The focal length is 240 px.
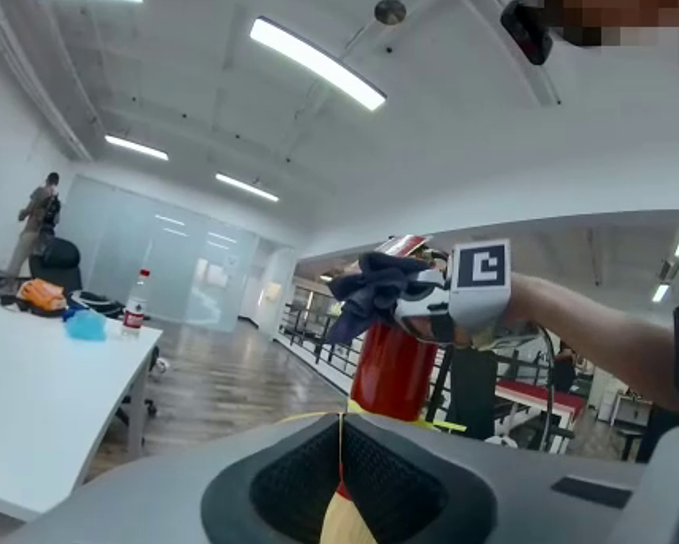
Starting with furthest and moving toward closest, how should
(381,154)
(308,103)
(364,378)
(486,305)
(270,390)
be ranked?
(381,154)
(308,103)
(270,390)
(364,378)
(486,305)

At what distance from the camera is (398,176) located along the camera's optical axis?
346.9 cm

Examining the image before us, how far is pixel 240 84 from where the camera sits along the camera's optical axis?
115.74 inches

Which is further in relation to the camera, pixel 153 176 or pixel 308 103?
pixel 153 176

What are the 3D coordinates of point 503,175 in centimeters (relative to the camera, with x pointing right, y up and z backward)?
(163.0, 100.3, -207.8)

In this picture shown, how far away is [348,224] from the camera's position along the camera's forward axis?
14.107 feet

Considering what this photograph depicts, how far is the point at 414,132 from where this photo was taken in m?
3.153

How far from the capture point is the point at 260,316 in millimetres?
5656

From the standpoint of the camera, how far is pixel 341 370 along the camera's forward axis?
3.485 metres

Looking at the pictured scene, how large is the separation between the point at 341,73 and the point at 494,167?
173.2 centimetres

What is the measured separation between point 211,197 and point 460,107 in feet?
16.337

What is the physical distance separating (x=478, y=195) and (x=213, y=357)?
12.611 feet

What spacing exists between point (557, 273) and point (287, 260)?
6.574 meters

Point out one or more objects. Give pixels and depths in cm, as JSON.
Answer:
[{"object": "extinguisher", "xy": [386, 367], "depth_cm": 35.6}]

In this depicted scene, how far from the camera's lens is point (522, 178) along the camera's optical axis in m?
1.898

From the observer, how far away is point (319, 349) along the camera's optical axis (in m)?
4.283

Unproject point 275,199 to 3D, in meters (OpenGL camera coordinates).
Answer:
(-1.247, 1.441, -4.564)

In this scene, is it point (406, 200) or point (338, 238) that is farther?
point (338, 238)
